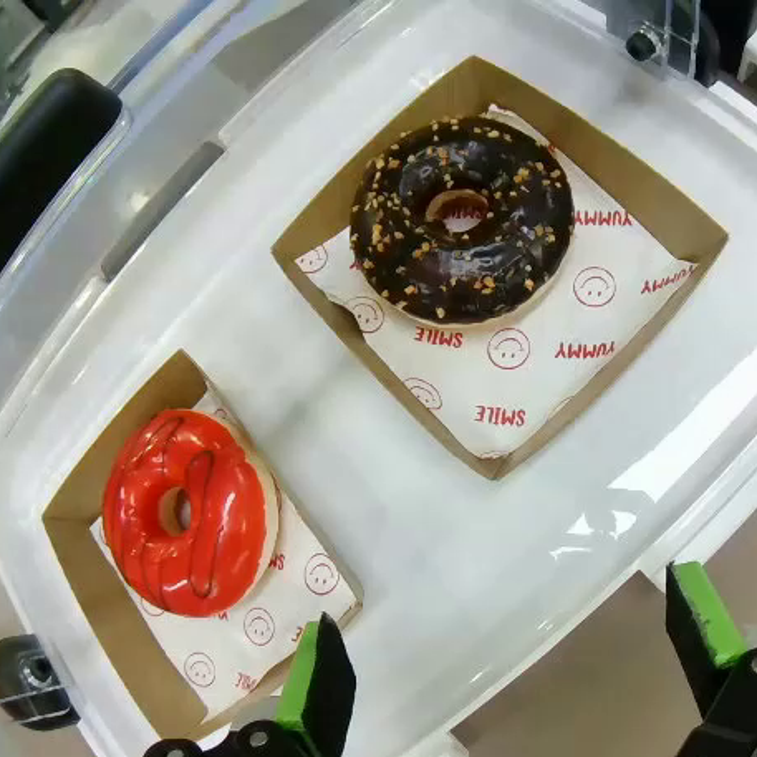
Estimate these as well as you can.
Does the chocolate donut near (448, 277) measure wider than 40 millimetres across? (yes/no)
Yes.

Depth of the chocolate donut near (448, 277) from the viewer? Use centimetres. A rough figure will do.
22 centimetres.

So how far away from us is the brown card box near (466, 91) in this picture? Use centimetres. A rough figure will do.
24 centimetres.

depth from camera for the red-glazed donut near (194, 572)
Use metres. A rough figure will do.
0.23 metres.

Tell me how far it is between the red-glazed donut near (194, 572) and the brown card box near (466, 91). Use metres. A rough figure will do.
0.24 metres.

